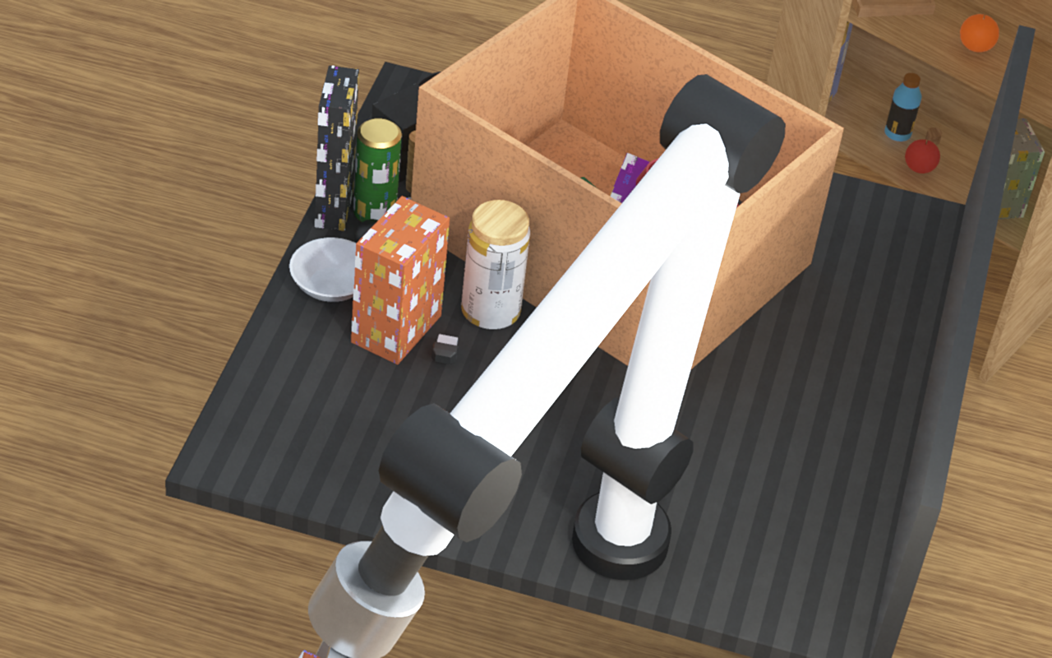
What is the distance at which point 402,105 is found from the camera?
2.89 metres

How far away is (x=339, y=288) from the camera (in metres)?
2.77

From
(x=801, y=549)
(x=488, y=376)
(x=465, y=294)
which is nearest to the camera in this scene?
(x=488, y=376)

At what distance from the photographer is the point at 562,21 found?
2.89 metres

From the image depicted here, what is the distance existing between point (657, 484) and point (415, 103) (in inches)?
28.24

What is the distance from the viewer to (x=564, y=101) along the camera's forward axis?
300.6 centimetres

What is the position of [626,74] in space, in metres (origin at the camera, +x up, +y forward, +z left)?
(0.318, 2.902, -0.126)

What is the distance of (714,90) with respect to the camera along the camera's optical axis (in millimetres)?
2149

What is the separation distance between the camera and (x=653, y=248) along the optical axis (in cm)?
205.3

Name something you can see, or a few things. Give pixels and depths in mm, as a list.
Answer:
- jar (496, 264): 2666 mm
- plug (445, 349): 2692 mm

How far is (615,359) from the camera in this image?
2732 mm

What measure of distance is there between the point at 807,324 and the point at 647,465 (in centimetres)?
50.0

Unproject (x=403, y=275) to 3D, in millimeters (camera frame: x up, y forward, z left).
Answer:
(60, 2592, 137)

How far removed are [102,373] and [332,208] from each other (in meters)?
1.07

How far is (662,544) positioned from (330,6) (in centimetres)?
223.8

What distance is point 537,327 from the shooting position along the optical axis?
1979mm

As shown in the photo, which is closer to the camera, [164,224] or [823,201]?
[823,201]

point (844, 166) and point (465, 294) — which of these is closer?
point (465, 294)
